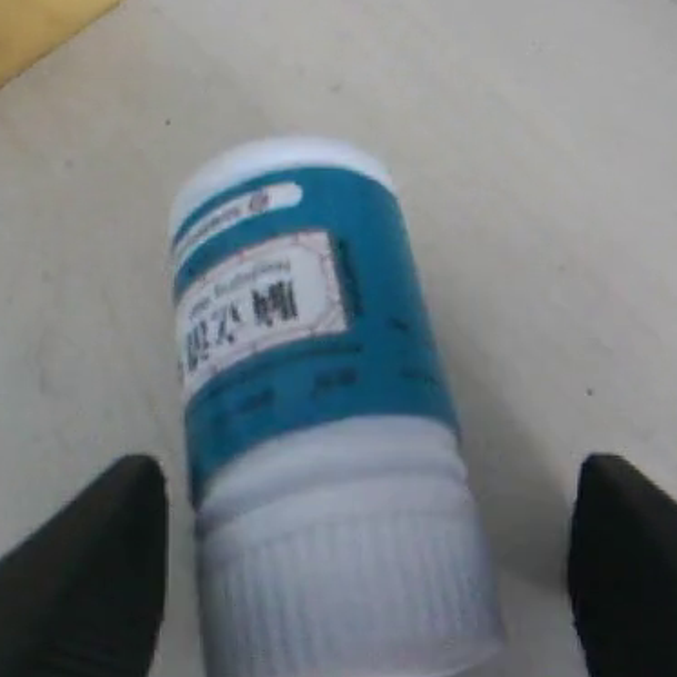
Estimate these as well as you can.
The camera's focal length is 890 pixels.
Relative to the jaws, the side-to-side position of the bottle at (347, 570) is 0.3 centimeters left.
